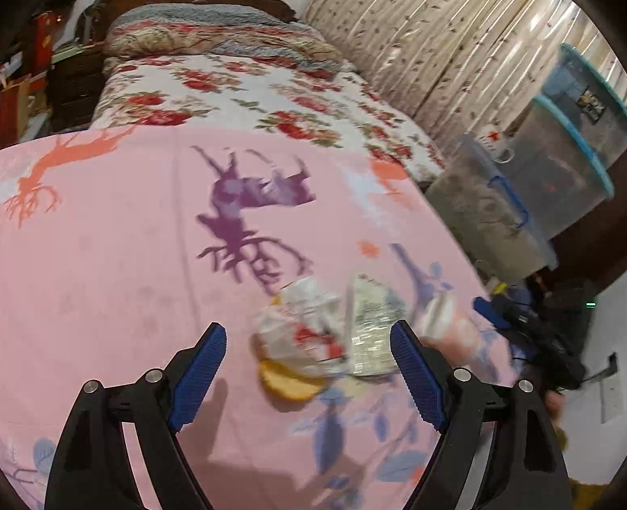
Q1. Locate the pink bedsheet with one point. Format: JSON
A1. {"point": [116, 274]}

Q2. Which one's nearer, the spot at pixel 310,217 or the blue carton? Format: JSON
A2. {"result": null}

Q3. Point to the silvery flat packet, then give the depth in centimeters. Format: JSON
A3. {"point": [371, 327], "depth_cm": 24.6}

Q4. Give a pixel on a floral quilt, and its distance along the optical axis in centimeters. Format: JSON
A4. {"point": [256, 93], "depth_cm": 67.8}

Q5. What distance is the spot at pixel 313,194 from the camera at (centimeters)? Format: JSON
A5. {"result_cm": 34.2}

Q6. What's the distance to the spot at pixel 288,402 from the camera position (centimeters)? Format: JSON
A6. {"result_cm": 16.7}

